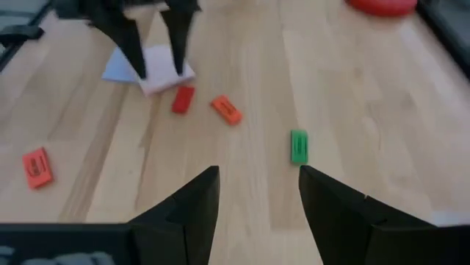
What is the separation between the fingertips and the red eraser located at (181, 102)?
a. 12 centimeters b. 24 centimeters
b.
